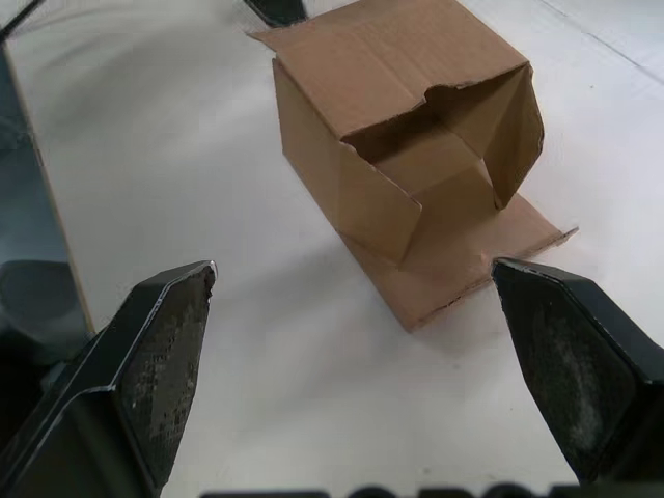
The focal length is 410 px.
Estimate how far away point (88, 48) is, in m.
0.296
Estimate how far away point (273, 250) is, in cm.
20.8
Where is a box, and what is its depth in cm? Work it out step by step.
Pixel: (377, 66)
Edge pixels: (313, 194), (528, 64)
Apparent span = sqrt((528 - 313)^2 + (194 - 64)^2) = 251 px
Physical span ≈ 12.1 cm
Distance from the camera = focal length * physical span / apparent span = 410 * 12.1 / 251 = 19.8 cm
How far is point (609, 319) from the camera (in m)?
0.065
